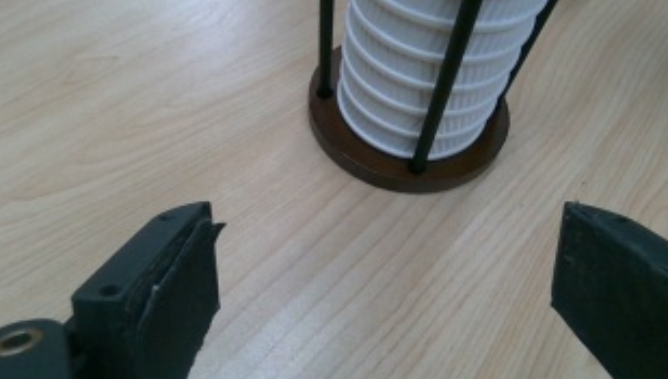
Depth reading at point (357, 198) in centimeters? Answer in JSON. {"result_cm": 22.7}
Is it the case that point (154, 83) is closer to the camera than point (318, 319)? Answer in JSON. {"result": false}
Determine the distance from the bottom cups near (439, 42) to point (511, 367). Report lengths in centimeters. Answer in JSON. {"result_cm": 13.1}
